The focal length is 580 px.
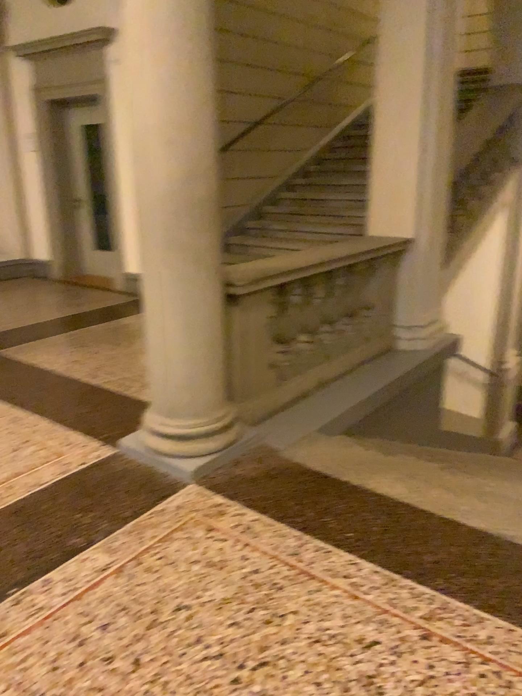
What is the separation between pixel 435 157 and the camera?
14.2 feet

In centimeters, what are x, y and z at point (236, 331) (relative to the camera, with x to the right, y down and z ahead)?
(-12, -5, 306)

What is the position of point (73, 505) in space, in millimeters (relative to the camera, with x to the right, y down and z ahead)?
(-825, 732, 2559)

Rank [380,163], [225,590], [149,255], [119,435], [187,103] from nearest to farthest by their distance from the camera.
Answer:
[225,590] < [187,103] < [149,255] < [119,435] < [380,163]

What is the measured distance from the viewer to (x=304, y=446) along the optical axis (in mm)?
3059

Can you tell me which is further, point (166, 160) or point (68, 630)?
point (166, 160)

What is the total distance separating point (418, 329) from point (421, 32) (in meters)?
2.18

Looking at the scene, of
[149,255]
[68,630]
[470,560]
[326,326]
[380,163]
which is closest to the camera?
[68,630]

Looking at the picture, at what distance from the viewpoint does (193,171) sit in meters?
2.52

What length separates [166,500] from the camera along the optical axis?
2582mm

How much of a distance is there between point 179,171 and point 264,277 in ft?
2.68

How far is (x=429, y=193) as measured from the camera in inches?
173

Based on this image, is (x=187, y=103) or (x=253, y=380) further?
(x=253, y=380)

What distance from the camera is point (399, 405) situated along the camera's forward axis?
432cm

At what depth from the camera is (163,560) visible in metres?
2.20

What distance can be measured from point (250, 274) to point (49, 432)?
1450 mm

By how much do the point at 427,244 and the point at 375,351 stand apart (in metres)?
0.97

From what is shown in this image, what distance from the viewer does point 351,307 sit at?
4.02 meters

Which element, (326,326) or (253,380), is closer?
(253,380)

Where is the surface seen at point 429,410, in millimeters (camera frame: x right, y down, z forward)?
(1332, 551, 4539)

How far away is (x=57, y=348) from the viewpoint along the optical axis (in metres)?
4.67

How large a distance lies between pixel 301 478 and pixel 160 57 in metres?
1.97

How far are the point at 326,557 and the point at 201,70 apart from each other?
2.02 meters
